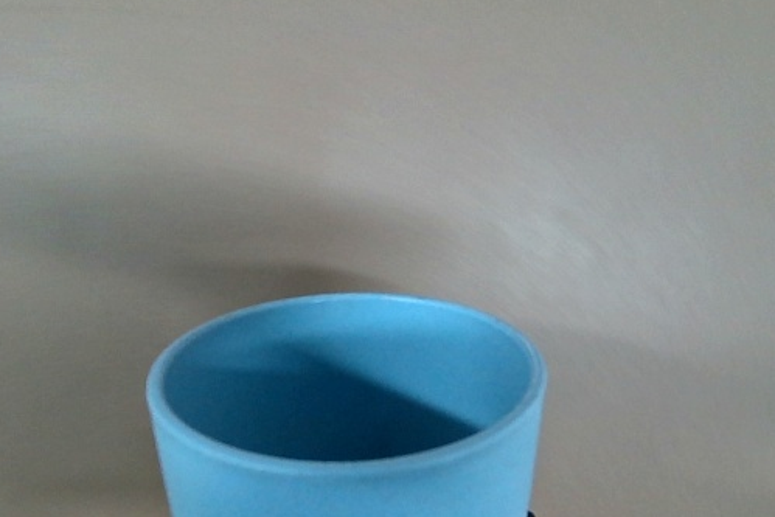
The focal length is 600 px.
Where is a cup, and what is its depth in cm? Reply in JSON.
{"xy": [347, 437], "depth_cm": 16.7}
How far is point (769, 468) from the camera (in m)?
0.233
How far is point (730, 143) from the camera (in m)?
0.215
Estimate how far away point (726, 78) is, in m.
0.212
